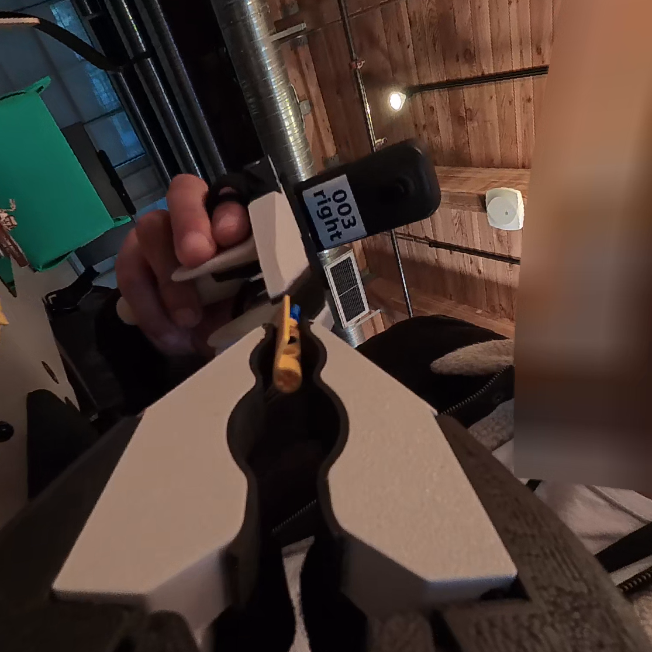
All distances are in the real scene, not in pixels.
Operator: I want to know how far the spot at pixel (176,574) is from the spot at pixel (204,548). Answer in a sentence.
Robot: Measured point to point, the spot at pixel (176,574) and the spot at pixel (204,548) are 0.5 cm apart.
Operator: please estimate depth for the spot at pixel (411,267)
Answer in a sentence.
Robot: The camera sees the spot at pixel (411,267) at a depth of 474.7 cm.
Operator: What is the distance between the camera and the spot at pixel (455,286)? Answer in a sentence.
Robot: The distance from the camera to the spot at pixel (455,286) comes out to 436.2 cm.
